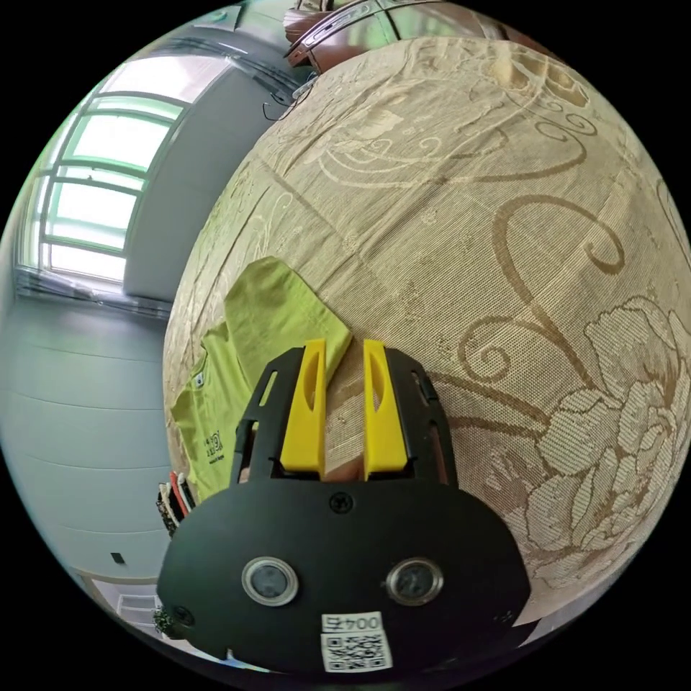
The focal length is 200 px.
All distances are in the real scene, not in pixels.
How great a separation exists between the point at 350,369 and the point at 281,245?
0.245m

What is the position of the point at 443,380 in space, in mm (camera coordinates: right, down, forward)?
(71, 22, 140)

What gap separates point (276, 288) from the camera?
0.883ft

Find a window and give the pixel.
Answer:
[94, 194]

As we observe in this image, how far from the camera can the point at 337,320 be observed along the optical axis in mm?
205

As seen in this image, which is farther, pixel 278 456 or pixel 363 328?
pixel 363 328

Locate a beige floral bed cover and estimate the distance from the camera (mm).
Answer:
(468, 216), 135 mm

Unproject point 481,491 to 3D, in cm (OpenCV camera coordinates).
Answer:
(9.9, 10.4, 10.7)

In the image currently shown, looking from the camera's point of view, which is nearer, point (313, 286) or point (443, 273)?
point (443, 273)

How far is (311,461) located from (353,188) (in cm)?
30.4

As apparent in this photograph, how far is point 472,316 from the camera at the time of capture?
0.131m

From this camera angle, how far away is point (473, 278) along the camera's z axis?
132 millimetres

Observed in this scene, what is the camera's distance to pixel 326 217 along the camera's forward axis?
0.798 ft

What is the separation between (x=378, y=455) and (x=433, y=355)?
0.105 meters

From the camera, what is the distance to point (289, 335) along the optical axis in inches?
9.50

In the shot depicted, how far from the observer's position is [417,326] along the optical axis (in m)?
0.157

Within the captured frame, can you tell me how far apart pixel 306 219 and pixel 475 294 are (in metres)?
0.263

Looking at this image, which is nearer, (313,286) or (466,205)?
(466,205)

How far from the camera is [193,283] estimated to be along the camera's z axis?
73.8 cm

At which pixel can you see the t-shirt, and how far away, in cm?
(273, 317), 26.6 cm
